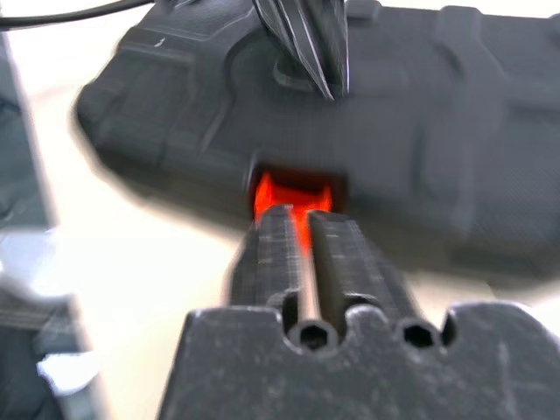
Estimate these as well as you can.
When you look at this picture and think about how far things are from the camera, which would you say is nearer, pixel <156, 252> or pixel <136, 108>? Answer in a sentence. Checking pixel <156, 252> against pixel <136, 108>, the one with less depth is pixel <136, 108>.
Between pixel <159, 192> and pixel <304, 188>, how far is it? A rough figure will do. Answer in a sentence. Going straight from pixel <304, 188> to pixel <159, 192> covers 7cm.
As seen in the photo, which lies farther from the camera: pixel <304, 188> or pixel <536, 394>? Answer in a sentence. Of pixel <304, 188> and pixel <536, 394>, the camera is farther from pixel <304, 188>.
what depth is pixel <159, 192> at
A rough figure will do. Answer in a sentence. The range from the camera to pixel <159, 192> is 17cm.
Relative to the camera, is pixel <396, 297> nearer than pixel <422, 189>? yes
